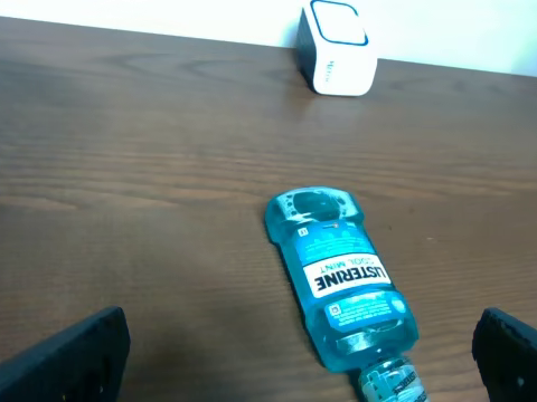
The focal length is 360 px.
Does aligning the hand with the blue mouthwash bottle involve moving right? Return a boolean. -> True
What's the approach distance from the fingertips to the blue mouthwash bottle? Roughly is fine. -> Approx. 89 mm.
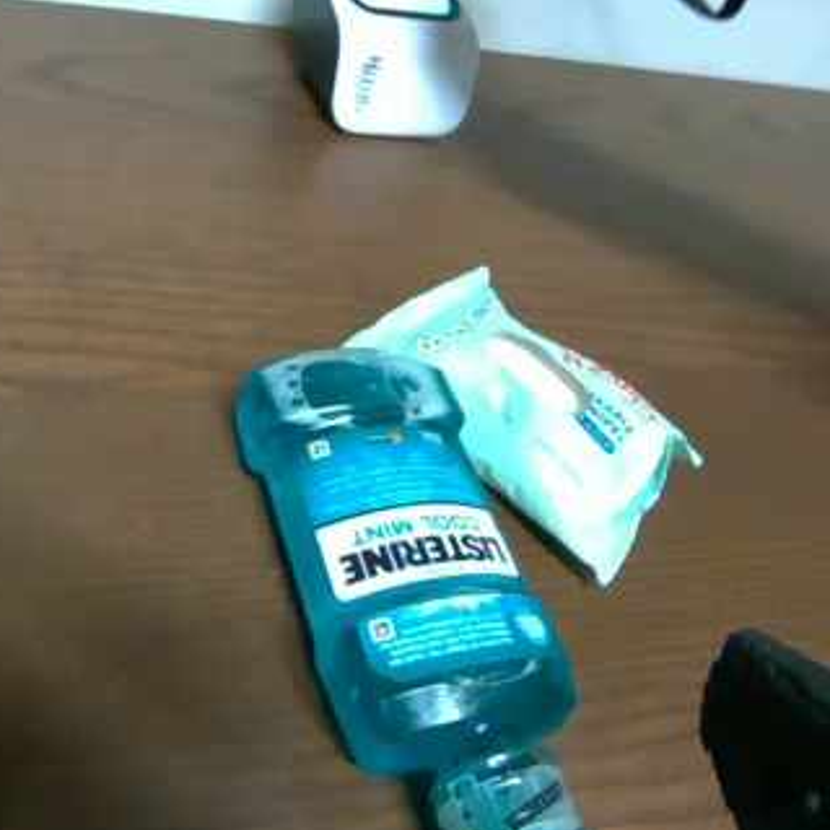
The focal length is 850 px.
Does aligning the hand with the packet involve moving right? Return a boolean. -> True
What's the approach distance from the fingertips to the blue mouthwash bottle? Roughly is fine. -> Approx. 89 mm.
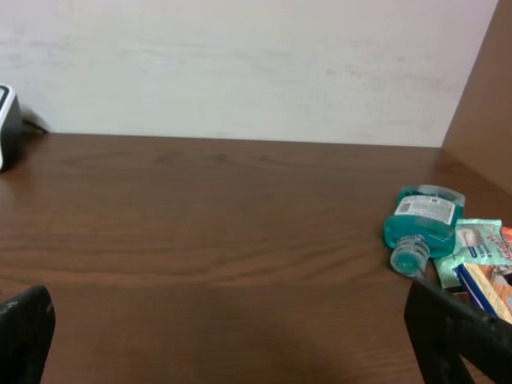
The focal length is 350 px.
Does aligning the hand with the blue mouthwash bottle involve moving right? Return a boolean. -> True
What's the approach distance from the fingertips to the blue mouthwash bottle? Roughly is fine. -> Approx. 263 mm.
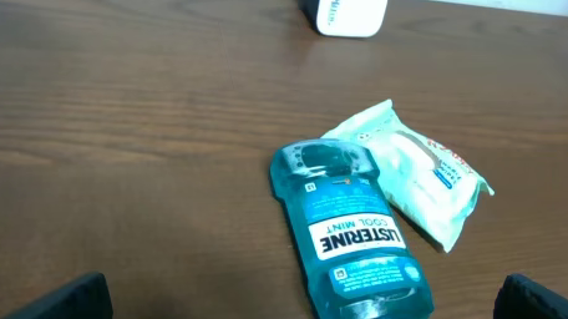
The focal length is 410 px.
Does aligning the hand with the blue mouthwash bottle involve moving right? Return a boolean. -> True
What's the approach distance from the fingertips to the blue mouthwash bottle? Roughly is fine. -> Approx. 93 mm.
